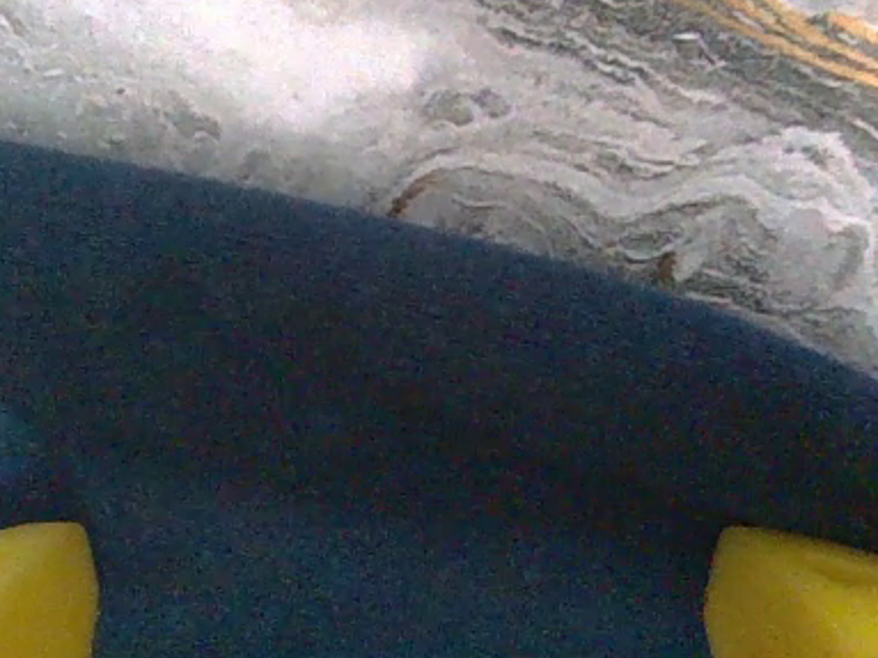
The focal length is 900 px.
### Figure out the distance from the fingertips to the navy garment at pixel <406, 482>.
11 millimeters

